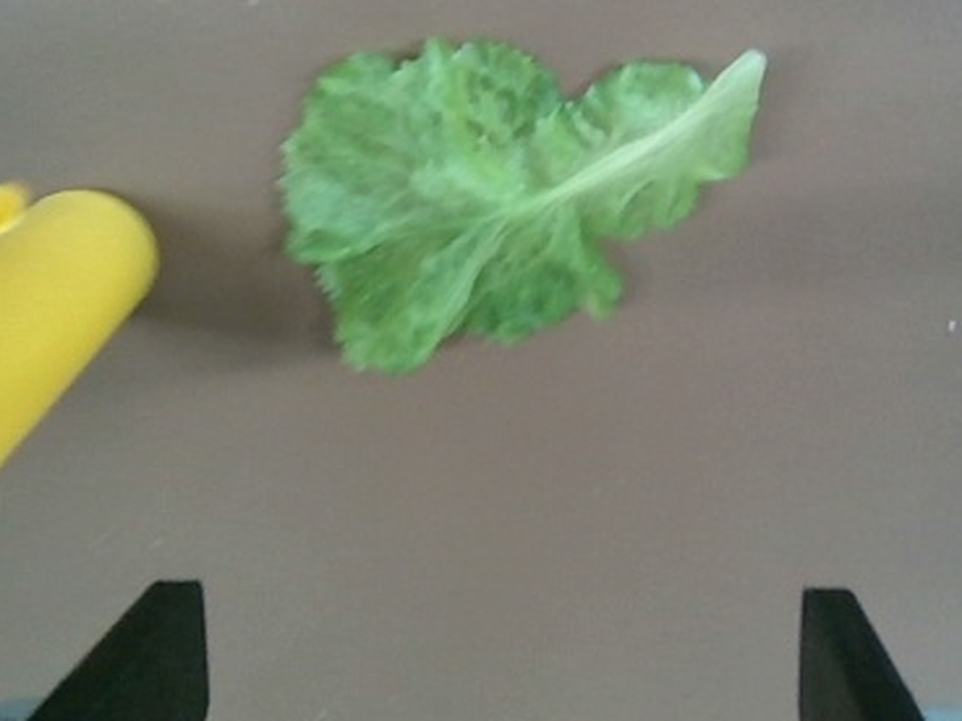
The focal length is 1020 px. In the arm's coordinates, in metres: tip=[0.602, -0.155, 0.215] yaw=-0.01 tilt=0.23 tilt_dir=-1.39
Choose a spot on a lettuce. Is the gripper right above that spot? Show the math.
Lettuce: pixel (458, 192)
Spot straight below the gripper: (515, 232)
Error right in the image ≈ -0.017 m
Error up in the image ≈ 0.016 m
Image right, in the arm's axes = (cos(yaw), sin(yaw)) = (cos(-0.01), sin(-0.01)) = (1.000, -0.010)
Image up, in the arm's axes = (-sin(yaw), cos(yaw)) = (0.010, 1.000)
Move = error right × image right + error up × image up = -0.017 × (1.000, -0.010) + 0.016 × (0.010, 1.000) = (-0.017, 0.016) m
New position = tip + move = (0.602, -0.155) + (-0.017, 0.016) = (0.585, -0.139) m
Length of the move = √((-0.017)² + 0.016²) = 0.023 m
Lined up (within 0.02 m)? 0.023 ≥ 0.02, so no
